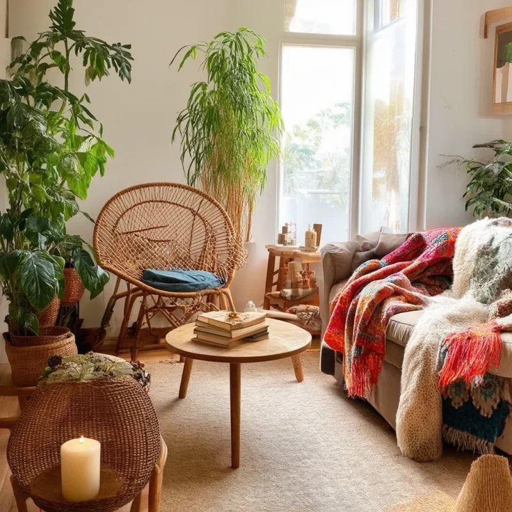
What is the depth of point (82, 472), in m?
1.298
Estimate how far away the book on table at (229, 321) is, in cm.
230.3
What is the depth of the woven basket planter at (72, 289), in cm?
303.1
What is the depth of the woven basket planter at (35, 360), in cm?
252.5
